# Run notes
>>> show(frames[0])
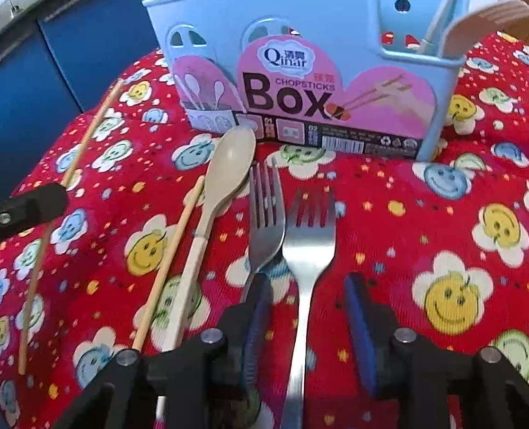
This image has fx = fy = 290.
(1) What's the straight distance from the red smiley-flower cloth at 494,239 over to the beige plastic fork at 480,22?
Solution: My estimate is 10.7cm.
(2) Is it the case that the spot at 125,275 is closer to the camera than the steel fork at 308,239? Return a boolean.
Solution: false
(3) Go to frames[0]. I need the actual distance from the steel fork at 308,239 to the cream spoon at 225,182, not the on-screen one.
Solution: Straight line: 5.9cm.
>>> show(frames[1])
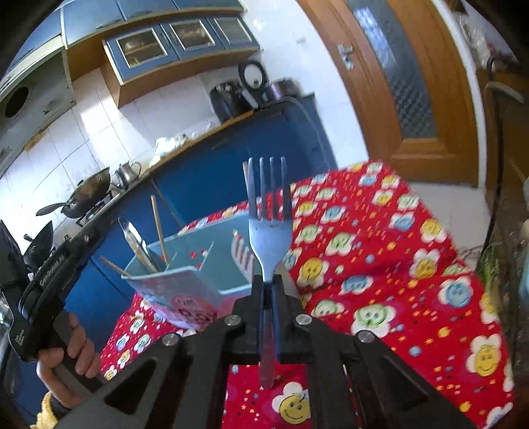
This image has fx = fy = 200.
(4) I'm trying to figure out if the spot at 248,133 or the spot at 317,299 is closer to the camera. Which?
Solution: It's the spot at 317,299.
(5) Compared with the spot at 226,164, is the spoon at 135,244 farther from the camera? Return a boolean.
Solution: false
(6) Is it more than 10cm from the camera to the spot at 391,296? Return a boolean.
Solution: true
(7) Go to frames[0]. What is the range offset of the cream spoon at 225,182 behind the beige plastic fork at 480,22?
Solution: 8.5cm, approximately.
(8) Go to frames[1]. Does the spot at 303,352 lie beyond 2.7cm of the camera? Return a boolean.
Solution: true
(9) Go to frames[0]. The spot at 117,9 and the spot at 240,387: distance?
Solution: I get 73.3cm.
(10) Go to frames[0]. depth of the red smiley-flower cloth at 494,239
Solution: Somewhere near 11.3cm.
